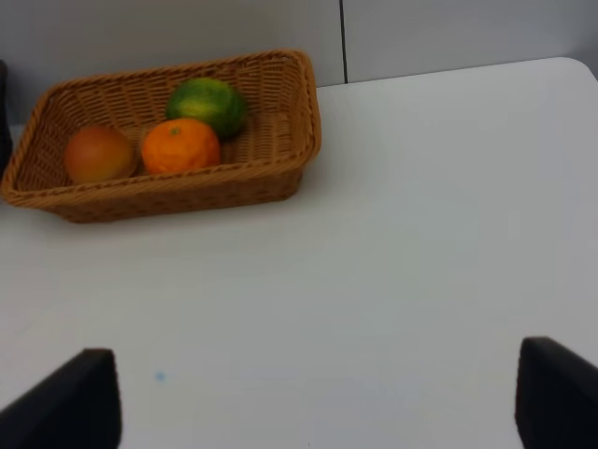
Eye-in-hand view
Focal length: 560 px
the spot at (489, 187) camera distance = 21 inches
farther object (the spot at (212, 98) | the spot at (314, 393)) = the spot at (212, 98)
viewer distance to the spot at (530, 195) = 20 inches
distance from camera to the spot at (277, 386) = 16 inches
